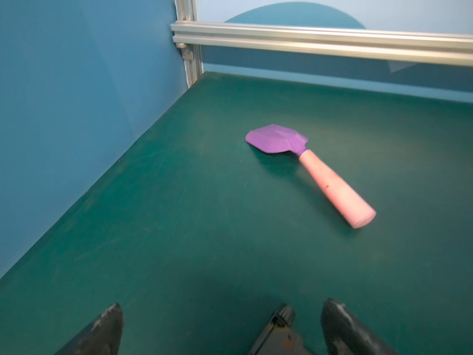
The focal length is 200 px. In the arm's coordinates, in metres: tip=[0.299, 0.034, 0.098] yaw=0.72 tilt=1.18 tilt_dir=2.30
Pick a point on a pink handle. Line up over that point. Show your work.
Pink handle: pixel (352, 206)
Spot straight below the gripper: (222, 342)
Offset right in the picture ~ 0.137 m
Offset up in the picture ~ 0.103 m
Picture right, in the arm's axes = (cos(yaw), sin(yaw)) = (cos(0.72), sin(0.72)) = (0.752, 0.659)
Picture up, in the arm's axes = (-sin(yaw), cos(yaw)) = (-0.659, 0.752)
Move = offset right * picture right + offset up * picture up = 0.137 * (0.752, 0.659) + 0.103 * (-0.659, 0.752) = (0.035, 0.168) m
Target = tip + move = (0.299, 0.034) + (0.035, 0.168) = (0.334, 0.202) m
Length of the move = sqrt(0.035**2 + 0.168**2) = 0.172 m
Lined up before moving (within 0.02 m)? 0.172 >= 0.02, so no
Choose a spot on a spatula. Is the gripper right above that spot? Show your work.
Spatula: pixel (273, 138)
Spot straight below the gripper: (222, 342)
Offset right in the picture ~ 0.076 m
Offset up in the picture ~ 0.218 m
Picture right, in the arm's axes = (cos(yaw), sin(yaw)) = (cos(0.72), sin(0.72)) = (0.752, 0.659)
Picture up, in the arm's axes = (-sin(yaw), cos(yaw)) = (-0.659, 0.752)
Move = offset right * picture right + offset up * picture up = 0.076 * (0.752, 0.659) + 0.218 * (-0.659, 0.752) = (-0.087, 0.214) m
Target = tip + move = (0.299, 0.034) + (-0.087, 0.214) = (0.212, 0.248) m
Length of the move = sqrt((-0.087)**2 + 0.214**2) = 0.231 m
Lined up (within 0.02 m)? 0.231 >= 0.02, so no
